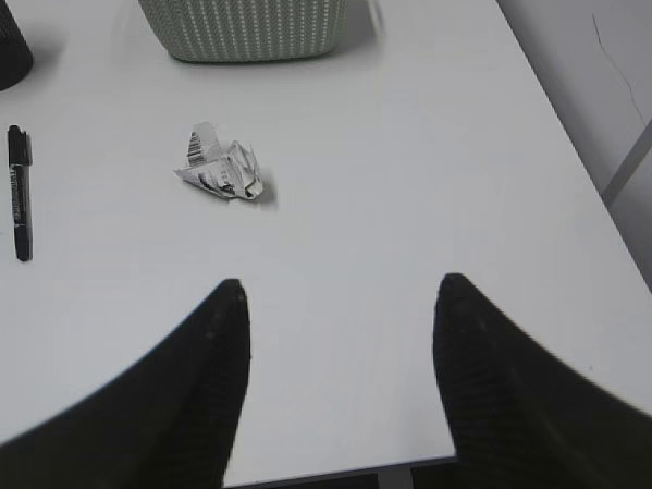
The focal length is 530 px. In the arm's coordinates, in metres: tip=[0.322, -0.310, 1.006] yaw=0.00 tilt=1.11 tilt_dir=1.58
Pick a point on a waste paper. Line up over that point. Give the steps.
Waste paper: pixel (221, 169)
Where the gripper would land: below the image
Error right in the image ≈ -0.097 m
Error up in the image ≈ 0.237 m
Image right, in the arm's axes = (cos(yaw), sin(yaw)) = (cos(0.00), sin(0.00)) = (1.000, 0.000)
Image up, in the arm's axes = (-sin(yaw), cos(yaw)) = (0.000, 1.000)
Move = error right * image right + error up * image up = -0.097 * (1.000, 0.000) + 0.237 * (0.000, 1.000) = (-0.097, 0.237) m
Goal = tip + move = (0.322, -0.310) + (-0.097, 0.237) = (0.225, -0.073) m
Length of the move = sqrt((-0.097)^2 + 0.237^2) = 0.256 m
Lined up to begin with (within 0.02 m)? 0.256 >= 0.02, so no
